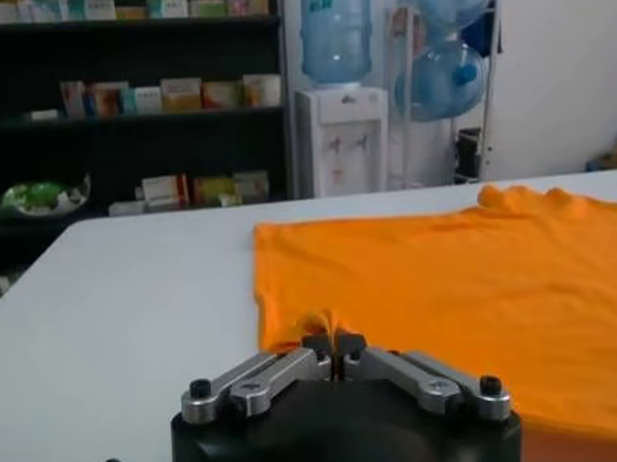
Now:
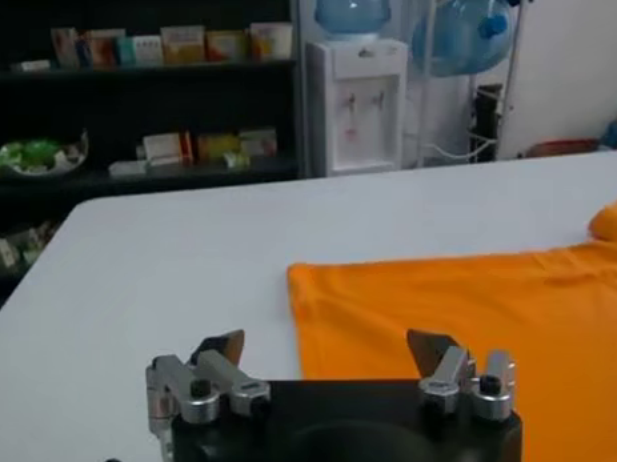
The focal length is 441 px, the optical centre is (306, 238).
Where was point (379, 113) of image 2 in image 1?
[363, 154]
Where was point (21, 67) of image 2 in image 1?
[31, 116]
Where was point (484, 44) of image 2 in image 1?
[459, 90]
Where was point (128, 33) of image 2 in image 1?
[131, 85]
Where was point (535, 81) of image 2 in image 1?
[512, 125]
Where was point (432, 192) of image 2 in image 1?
[389, 210]
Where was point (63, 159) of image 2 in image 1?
[65, 199]
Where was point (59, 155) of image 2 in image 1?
[62, 196]
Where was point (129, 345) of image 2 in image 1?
[106, 328]
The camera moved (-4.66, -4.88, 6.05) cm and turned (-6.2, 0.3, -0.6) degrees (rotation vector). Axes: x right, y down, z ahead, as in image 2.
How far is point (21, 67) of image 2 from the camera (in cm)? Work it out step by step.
In image 1: (31, 116)
Lens distortion: small
Corrected for the turn = (31, 116) rotated by (6.2, -0.3, 0.6) degrees = (19, 59)
Disparity in y = 59 - 67 = -8 px, too small to triangulate
Estimated depth ~ 150.3 cm
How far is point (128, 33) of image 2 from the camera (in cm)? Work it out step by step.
In image 1: (131, 85)
Lens distortion: small
Corrected for the turn = (131, 85) rotated by (6.2, -0.3, 0.6) degrees = (122, 27)
Disparity in x = 122 - 128 = -6 px, too small to triangulate
Estimated depth ~ 160.8 cm
